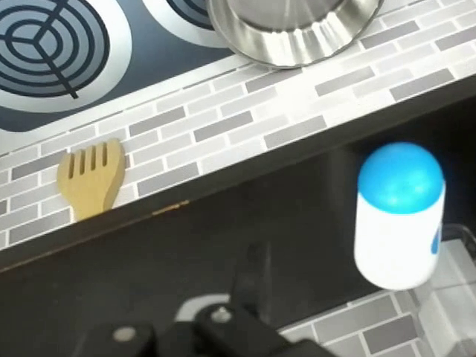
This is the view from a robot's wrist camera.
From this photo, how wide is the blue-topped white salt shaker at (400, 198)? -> Approximately 2.8 centimetres.
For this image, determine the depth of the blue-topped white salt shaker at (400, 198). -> Approximately 17.2 centimetres.
